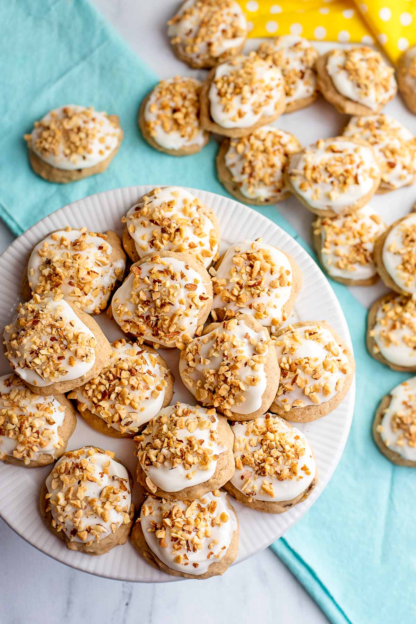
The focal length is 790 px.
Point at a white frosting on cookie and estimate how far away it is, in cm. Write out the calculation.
Position in the image: (75, 268)
Edges: (31, 255), (120, 277)
Span in the image = √((120 - 31)² + (277 - 255)²) = 92 px
True span ≈ 5.6 cm
Depth = focal length · true span / span in the image = 790 · 5.6 / 92 = 48.1 cm
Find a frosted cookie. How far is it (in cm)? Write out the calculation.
Position in the image: (188, 535)
Edges: (131, 533), (237, 536)
Span in the image = √((237 - 131)² + (536 - 533)²) = 106 px
True span ≈ 6.3 cm
Depth = focal length · true span / span in the image = 790 · 6.3 / 106 = 47.0 cm
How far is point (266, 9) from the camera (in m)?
0.62
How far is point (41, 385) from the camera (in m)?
0.46
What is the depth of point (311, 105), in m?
0.63
